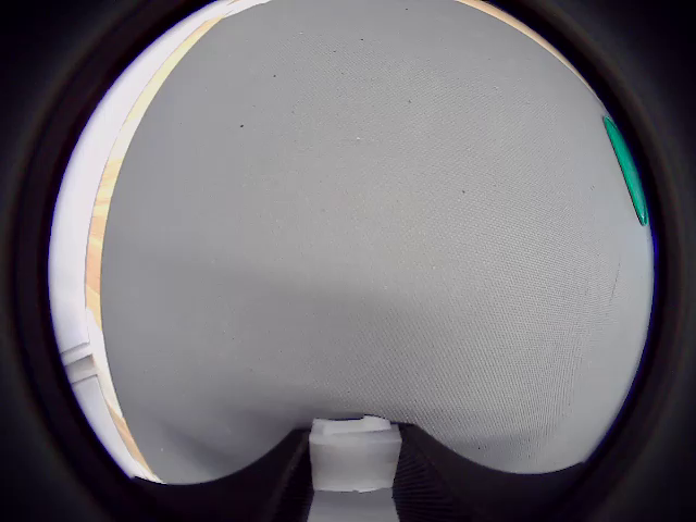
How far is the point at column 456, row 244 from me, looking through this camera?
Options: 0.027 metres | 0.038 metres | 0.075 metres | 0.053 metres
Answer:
0.075 metres
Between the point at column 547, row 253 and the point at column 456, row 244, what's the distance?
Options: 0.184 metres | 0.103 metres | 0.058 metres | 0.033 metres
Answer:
0.033 metres
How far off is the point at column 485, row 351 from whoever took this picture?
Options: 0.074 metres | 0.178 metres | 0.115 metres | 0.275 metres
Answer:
0.074 metres
